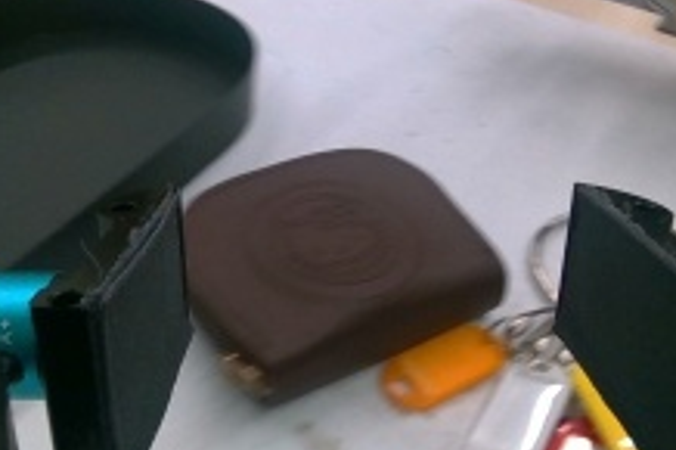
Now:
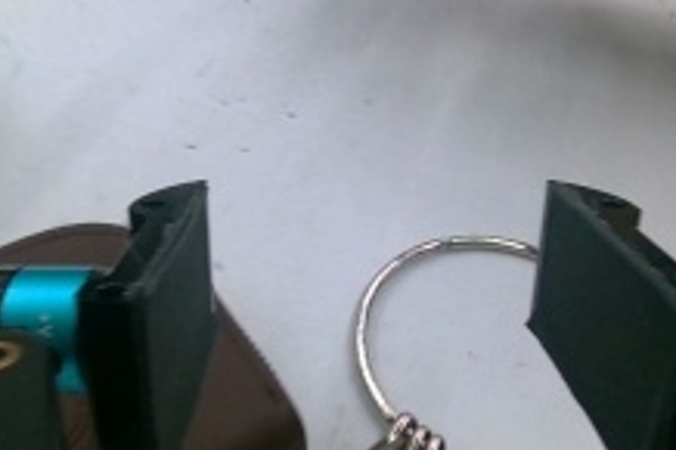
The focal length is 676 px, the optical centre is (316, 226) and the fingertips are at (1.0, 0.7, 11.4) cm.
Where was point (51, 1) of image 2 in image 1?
[308, 35]
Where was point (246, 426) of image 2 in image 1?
[465, 268]
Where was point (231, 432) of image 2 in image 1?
[452, 272]
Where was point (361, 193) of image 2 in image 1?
[531, 177]
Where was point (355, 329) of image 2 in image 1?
[528, 249]
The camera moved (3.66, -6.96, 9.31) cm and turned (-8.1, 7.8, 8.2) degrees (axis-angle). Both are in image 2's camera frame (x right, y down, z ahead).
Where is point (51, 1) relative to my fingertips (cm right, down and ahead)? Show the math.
Same point in image 1: (308, 35)
Lens distortion: small
Corrected for the turn = (308, 35) rotated by (8.1, -7.8, -8.2) degrees = (176, -66)
Parallax in x = 176 - 51 = 125 px
Pixels from centre = 176 - 316 = -140 px
Depth = (focal length × move right - pixels from centre × move ahead) / parallax = (676 × 3.66 - (-140) × 9.31) / 125 = (2474.16 - (-1303.4)) / 125 = 3777.56 / 125 = 30.2 cm
Right of the camera ≈ -12.0 cm
Down from the camera ≈ -10.1 cm
From the fingertips = (right, down, depth) - fingertips = (-12.0, -10.1, 30.2) - (1.0, 0.7, 11.4) = (-13.0, -10.8, 18.8) cm
Between the fingers? no
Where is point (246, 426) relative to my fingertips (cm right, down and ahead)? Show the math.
Same point in image 1: (465, 268)
Lens distortion: small
Corrected for the turn = (465, 268) rotated by (8.1, -7.8, -8.2) degrees = (369, 158)
Parallax in y = 158 - 426 = -268 px
Pixels from centre = 158 - 226 = -68 px
Depth = (focal length × move down - pixels from centre × move ahead) / parallax = (676 × (-6.96) - (-68) × 9.31) / (-268) = (-4704.96 - (-633.08)) / (-268) = -4071.88 / (-268) = 15.2 cm
Right of the camera = (x - centre x) × depth / focal length = (246 - 316) × 15.2 / 676 = -1.6 cm
Down from the camera = (y - centre y) × depth / focal length = (426 - 226) × 15.2 / 676 = 4.5 cm
From the fingertips = (right, down, depth) - fingertips = (-1.6, 4.5, 15.2) - (1.0, 0.7, 11.4) = (-2.6, 3.8, 3.8) cm
Between the fingers? no
